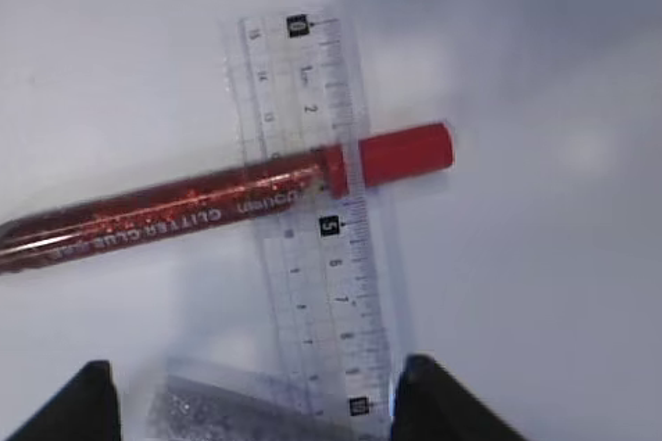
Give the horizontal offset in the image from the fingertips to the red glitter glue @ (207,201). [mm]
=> 11mm to the left
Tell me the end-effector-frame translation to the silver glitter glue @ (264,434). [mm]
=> 4mm to the right, 58mm down, 51mm forward
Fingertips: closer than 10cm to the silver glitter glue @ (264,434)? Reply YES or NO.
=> YES
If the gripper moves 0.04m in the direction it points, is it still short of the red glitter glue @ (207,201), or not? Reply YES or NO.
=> YES
